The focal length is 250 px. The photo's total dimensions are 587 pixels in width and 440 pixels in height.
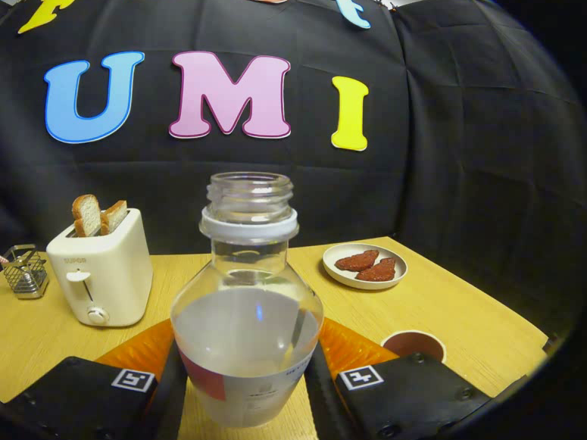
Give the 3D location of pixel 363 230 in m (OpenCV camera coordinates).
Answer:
(0.274, 0.048, 0.943)

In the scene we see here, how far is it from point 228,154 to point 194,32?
1.509 ft

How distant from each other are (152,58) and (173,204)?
483 millimetres

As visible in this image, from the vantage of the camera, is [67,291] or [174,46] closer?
[67,291]

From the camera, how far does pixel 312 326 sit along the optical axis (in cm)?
9.0

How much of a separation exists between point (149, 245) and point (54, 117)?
51.1cm

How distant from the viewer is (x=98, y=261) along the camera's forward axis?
233mm

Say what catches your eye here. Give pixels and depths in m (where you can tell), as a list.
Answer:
- cream toaster (102,275): 0.239 m
- small white plate (365,266): 0.533 m
- orange coaster (135,347): 0.084 m
- cup (413,344): 0.216 m
- small wire basket (26,273)
- bottle (246,323): 0.079 m

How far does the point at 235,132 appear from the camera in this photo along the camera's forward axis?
616mm

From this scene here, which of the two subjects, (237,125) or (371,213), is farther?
(371,213)

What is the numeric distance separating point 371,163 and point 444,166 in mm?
354

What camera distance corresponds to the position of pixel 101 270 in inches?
9.35

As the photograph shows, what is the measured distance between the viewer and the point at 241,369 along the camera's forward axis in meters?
0.075

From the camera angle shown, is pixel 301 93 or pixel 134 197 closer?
pixel 134 197

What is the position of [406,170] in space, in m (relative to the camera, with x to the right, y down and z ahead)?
(0.500, -0.239, 0.985)

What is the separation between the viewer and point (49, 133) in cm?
36.7

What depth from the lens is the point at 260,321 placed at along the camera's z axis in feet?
0.262

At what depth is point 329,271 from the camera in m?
0.499
